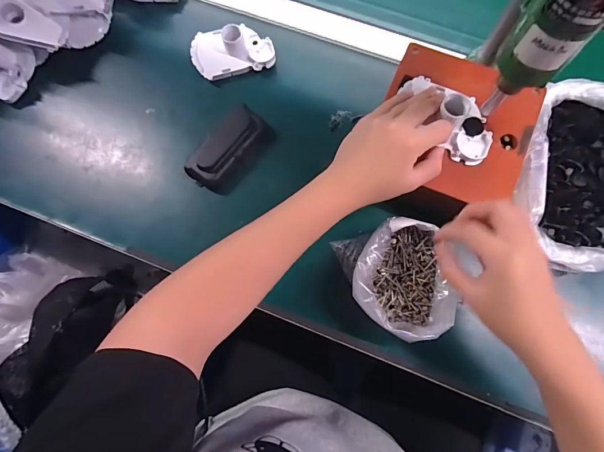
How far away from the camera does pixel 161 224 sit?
429mm

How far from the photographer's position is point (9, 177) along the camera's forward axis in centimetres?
45.0

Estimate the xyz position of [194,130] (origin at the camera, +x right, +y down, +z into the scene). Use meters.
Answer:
(-0.132, -0.118, 0.451)

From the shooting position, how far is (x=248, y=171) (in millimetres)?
428

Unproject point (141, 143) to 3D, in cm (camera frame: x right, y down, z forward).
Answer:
(-19.7, -10.1, 45.3)

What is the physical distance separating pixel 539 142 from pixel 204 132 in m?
0.38

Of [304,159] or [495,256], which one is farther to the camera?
[304,159]

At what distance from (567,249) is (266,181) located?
12.98 inches

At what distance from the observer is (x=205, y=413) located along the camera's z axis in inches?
19.46

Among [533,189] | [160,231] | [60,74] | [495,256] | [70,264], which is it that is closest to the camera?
[495,256]

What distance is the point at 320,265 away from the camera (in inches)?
15.78

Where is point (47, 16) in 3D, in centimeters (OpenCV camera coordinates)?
(-29.8, -24.6, 44.0)

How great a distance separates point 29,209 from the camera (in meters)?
0.43

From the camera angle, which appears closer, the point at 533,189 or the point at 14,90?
the point at 533,189

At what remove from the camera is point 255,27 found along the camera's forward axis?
1.563 feet

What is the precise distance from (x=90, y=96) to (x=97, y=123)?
0.147 ft

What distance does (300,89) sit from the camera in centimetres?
45.3

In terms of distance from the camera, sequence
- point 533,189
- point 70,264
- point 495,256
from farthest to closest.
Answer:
point 70,264 > point 533,189 > point 495,256

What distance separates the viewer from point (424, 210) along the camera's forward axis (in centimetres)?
38.4

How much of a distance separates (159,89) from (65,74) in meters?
0.12

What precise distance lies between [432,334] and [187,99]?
39.7cm

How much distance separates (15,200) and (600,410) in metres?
0.62
